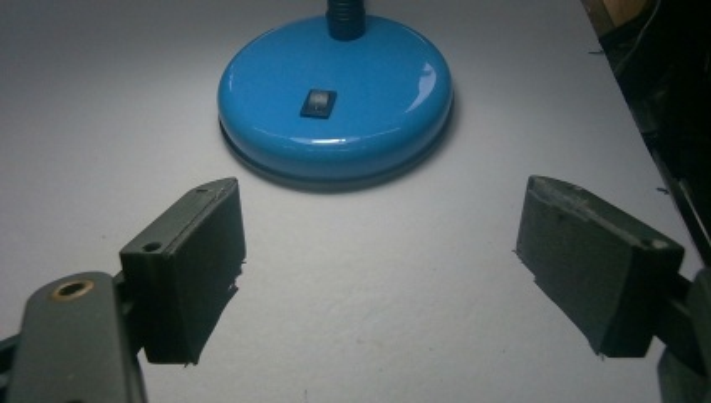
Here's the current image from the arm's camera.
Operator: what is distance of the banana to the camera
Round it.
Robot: I can't spot any banana.
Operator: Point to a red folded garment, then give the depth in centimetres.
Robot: This photo doesn't show any red folded garment.
Operator: distance between the small switch at (317,103) and the spot at (545,51)? Round it.
Robot: Approximately 18 centimeters
